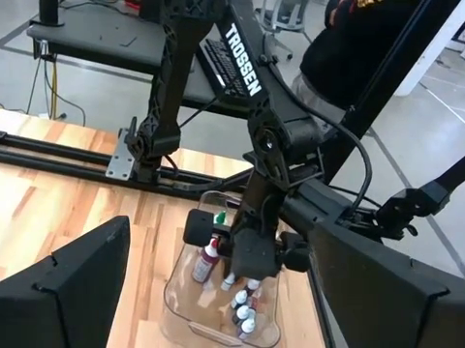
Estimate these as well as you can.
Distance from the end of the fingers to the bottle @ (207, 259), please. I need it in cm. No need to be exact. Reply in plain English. The distance from the fingertips to the bottle @ (207, 259) is 43 cm.
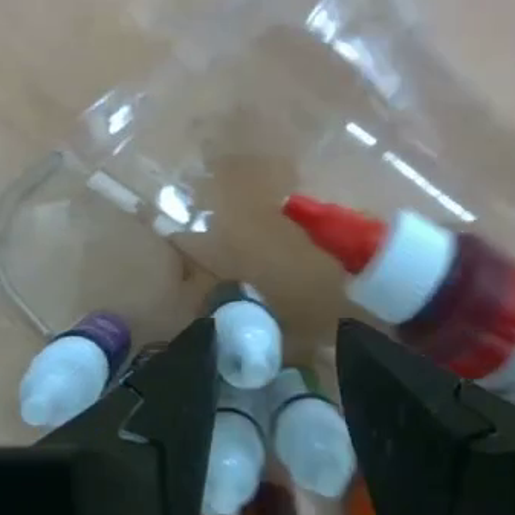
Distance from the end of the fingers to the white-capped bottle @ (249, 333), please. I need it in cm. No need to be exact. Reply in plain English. The distance from the fingertips to the white-capped bottle @ (249, 333) is 1 cm.
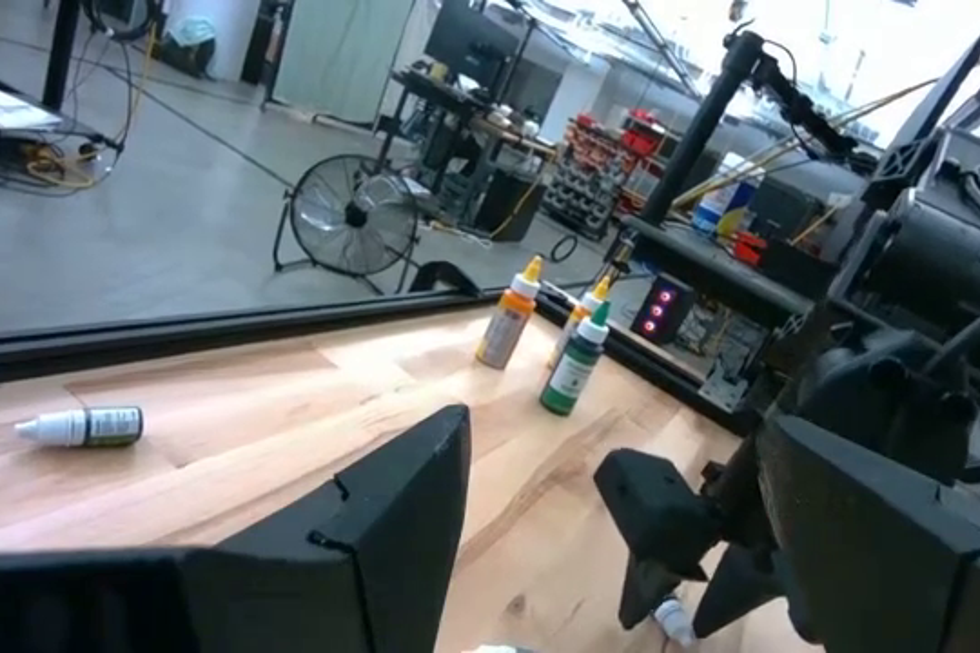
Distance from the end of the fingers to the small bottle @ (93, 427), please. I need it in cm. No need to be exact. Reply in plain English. The distance from the fingertips to the small bottle @ (93, 427) is 32 cm.
